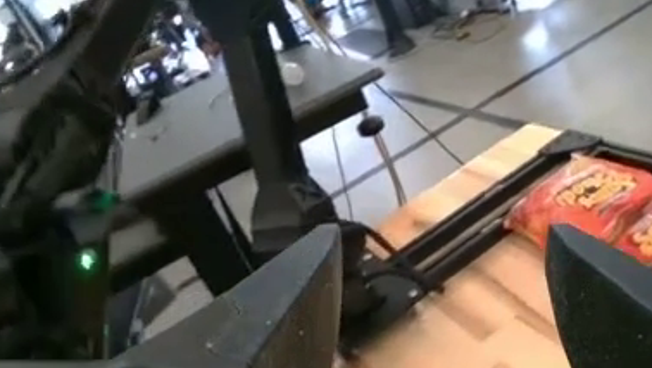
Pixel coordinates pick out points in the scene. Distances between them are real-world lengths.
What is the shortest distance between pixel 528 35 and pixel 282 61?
299.6 centimetres

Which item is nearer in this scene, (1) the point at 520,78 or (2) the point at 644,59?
(2) the point at 644,59

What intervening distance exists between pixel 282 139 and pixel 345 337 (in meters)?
0.217

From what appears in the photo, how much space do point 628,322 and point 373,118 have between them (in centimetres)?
122.7

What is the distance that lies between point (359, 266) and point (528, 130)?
383mm

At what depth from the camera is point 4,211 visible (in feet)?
1.080

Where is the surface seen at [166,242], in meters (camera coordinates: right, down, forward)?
(-0.241, 0.089, 0.906)

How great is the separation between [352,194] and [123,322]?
147.6 cm

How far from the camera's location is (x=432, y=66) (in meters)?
3.997

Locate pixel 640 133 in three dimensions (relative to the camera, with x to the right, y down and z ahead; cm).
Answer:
(128.9, -20.2, 213.5)

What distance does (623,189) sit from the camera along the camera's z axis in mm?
560

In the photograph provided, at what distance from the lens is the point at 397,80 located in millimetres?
4041

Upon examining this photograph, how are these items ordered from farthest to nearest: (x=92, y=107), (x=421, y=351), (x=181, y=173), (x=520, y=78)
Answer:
(x=520, y=78) > (x=181, y=173) > (x=421, y=351) > (x=92, y=107)

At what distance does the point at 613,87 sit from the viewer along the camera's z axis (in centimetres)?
258.1

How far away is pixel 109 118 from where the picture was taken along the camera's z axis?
38.2cm

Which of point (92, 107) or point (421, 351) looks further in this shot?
point (421, 351)

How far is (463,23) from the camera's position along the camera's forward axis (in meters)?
4.603

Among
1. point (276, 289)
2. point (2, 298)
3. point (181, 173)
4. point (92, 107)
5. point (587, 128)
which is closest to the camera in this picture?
point (276, 289)

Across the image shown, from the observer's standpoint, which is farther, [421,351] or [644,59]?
[644,59]

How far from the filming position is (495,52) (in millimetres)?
3695

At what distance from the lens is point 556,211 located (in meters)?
0.574

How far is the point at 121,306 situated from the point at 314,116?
2.803 ft

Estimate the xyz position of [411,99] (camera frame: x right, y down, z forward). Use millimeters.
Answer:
(561, -550, 3574)
